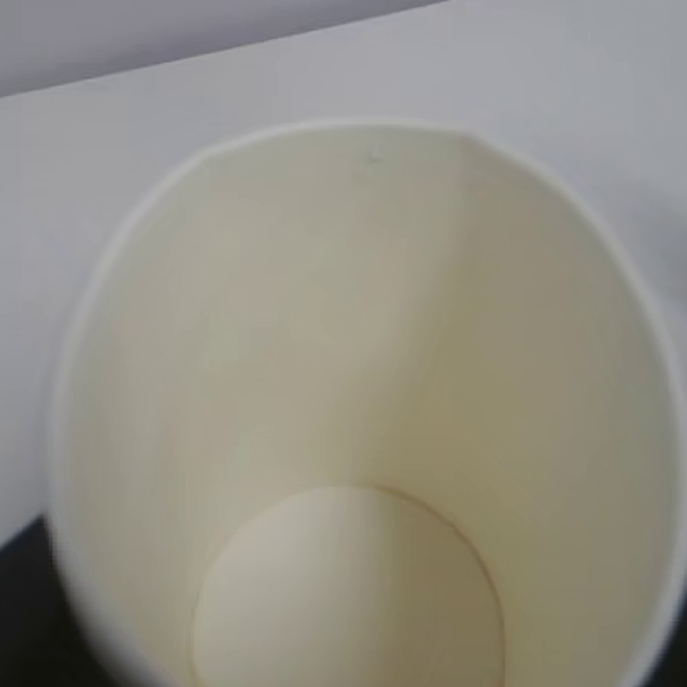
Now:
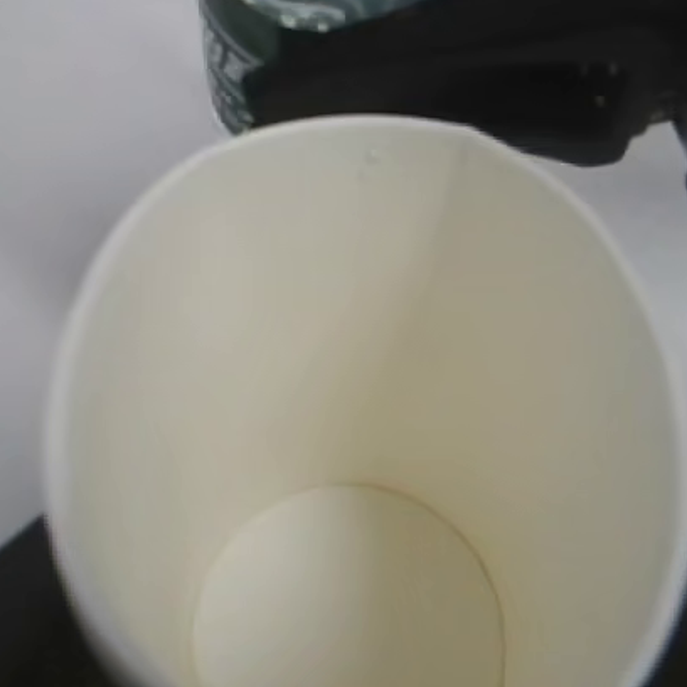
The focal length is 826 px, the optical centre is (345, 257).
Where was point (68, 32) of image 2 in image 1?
[333, 108]
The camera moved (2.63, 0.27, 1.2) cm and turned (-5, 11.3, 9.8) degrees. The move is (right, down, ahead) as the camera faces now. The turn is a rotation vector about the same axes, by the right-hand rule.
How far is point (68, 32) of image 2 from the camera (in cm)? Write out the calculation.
Match in image 1: (333, 108)
Lens distortion: small
Corrected for the turn = (333, 108) rotated by (5, -11.3, -9.8) degrees = (133, 46)
Shift in x = 133 - 68 = 65 px
Pixels from centre = 133 - 345 = -212 px
Depth = (focal length × move right - pixels from centre × move ahead) / shift = (826 × 2.63 - (-212) × 1.2) / 65 = (2172.38 - (-254.4)) / 65 = 2426.78 / 65 = 37.3 cm
